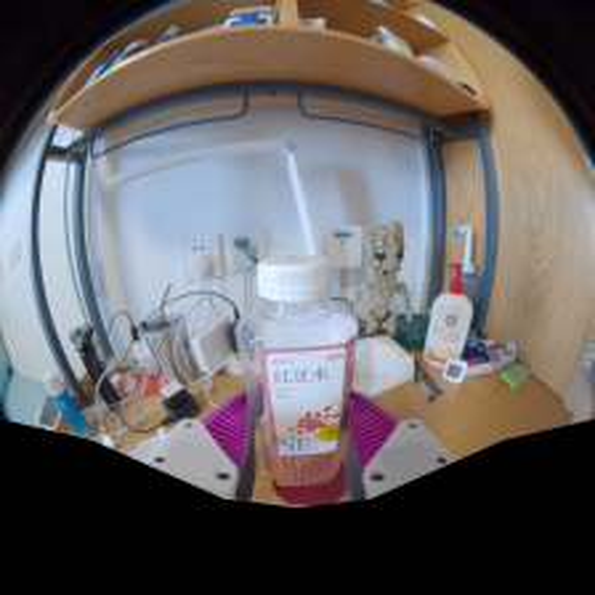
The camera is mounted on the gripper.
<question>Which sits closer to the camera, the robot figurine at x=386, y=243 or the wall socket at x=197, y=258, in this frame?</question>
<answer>The nearer one is the robot figurine.</answer>
